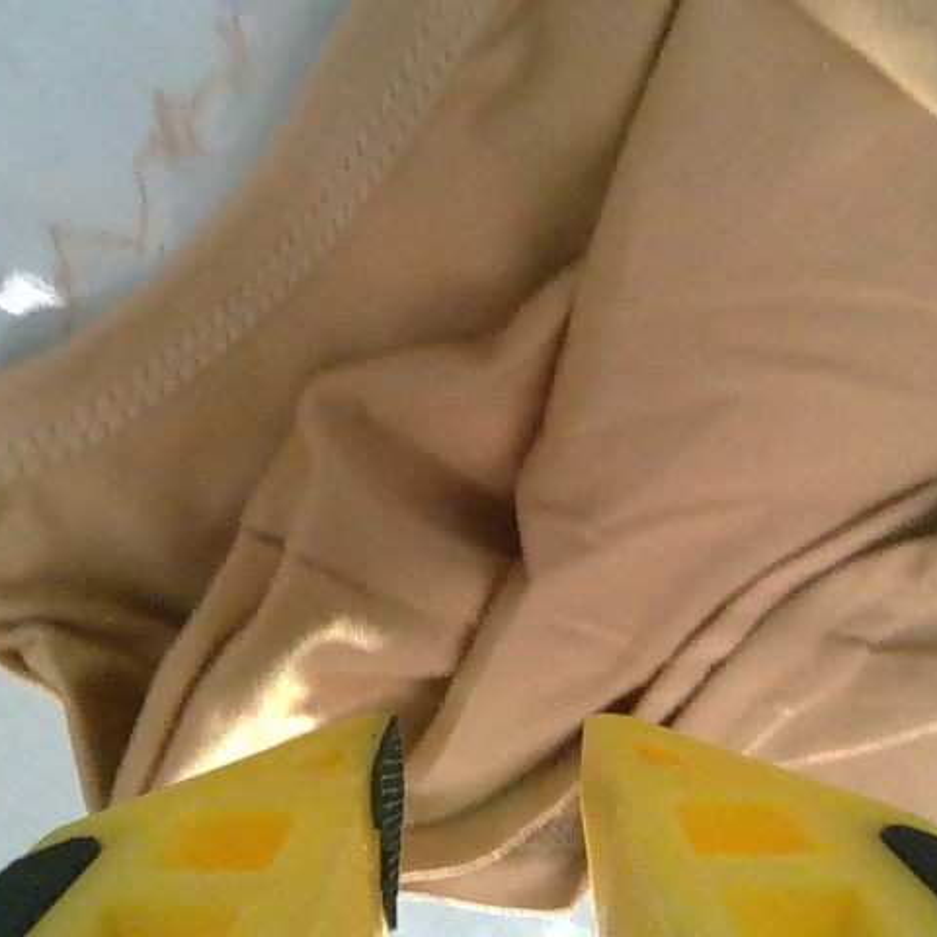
For the arm to point straight at the tan cloth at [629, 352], its up/down shift in the gripper's own frame is 4 cm up.
Taken left-right from the claw, the tan cloth is located 2 cm to the right.
The remaining forward travel before the fingers are even with the tan cloth is 3 cm.
